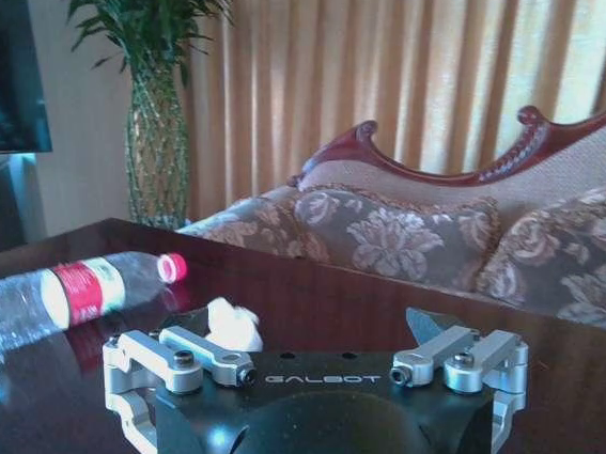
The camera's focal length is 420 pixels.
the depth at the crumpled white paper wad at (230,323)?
35.8cm
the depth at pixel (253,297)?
47.5cm
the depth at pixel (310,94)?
231.8cm
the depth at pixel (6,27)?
185.5cm
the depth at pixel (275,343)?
39.4cm
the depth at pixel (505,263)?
129.4cm
